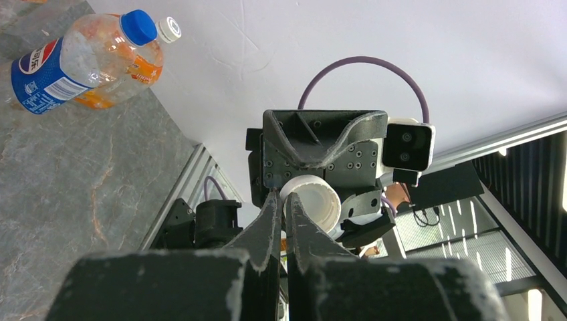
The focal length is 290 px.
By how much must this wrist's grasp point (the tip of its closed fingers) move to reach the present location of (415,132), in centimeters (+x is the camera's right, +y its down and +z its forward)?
(11.8, -4.5, 11.3)

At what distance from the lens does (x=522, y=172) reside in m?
2.97

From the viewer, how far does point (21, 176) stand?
1.128 ft

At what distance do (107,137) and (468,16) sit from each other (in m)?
0.73

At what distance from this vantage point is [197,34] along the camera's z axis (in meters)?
0.62

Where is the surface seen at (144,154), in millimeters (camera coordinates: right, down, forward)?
(-277, -13, 556)

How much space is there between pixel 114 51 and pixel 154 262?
31.9 centimetres

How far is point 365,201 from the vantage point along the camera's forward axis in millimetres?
240

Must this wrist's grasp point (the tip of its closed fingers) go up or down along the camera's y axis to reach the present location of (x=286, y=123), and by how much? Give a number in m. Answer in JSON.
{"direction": "up", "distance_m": 0.047}

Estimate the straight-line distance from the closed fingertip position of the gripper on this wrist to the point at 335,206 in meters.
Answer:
0.03

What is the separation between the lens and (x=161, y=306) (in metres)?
0.03

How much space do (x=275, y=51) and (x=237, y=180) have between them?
14.98 inches

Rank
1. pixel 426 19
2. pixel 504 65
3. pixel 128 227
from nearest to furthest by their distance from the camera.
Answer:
1. pixel 128 227
2. pixel 426 19
3. pixel 504 65

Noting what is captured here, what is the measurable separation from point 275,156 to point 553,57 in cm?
75.8

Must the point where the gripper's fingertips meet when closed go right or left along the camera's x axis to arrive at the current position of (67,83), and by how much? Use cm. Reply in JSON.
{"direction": "left", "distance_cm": 22.6}

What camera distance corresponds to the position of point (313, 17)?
59.8cm

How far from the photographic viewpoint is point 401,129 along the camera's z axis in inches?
10.52

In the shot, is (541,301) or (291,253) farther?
(541,301)

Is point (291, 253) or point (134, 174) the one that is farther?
point (134, 174)

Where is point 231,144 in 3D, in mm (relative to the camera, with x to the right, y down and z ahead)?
(-151, -44, 773)

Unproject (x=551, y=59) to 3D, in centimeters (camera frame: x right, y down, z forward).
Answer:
(58.1, -22.6, 63.3)

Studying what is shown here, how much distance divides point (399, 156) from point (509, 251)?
4.12 meters

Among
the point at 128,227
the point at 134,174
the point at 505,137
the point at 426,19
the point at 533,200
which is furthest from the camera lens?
the point at 533,200

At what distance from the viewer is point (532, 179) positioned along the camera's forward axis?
2857 millimetres

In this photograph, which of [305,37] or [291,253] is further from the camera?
[305,37]

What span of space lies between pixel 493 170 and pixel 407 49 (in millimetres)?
3606

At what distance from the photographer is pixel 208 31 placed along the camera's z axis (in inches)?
24.29
